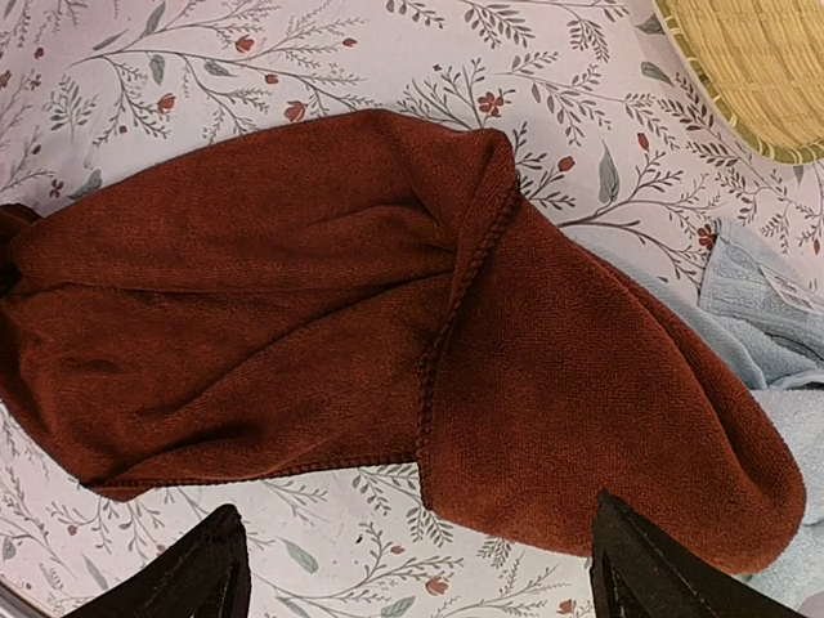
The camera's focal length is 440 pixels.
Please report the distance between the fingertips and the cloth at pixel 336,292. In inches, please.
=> About 5 in.
